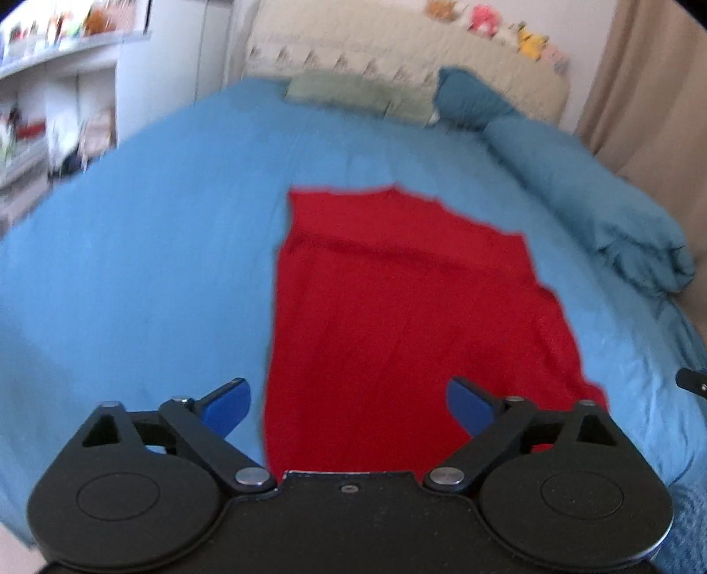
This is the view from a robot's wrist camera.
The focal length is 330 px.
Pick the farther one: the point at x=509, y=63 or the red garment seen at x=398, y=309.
The point at x=509, y=63
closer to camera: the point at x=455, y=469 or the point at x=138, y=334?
The point at x=455, y=469
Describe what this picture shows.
A black gripper with blue pads faces a bed on which a red garment is spread out, with pillows, a cream headboard and some soft toys further back.
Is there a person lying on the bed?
No, nobody is.
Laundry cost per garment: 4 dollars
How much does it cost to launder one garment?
4 dollars
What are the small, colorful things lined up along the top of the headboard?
They look like soft toys.
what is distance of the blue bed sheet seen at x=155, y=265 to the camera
13.8 inches
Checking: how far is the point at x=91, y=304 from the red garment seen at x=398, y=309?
14.1 inches
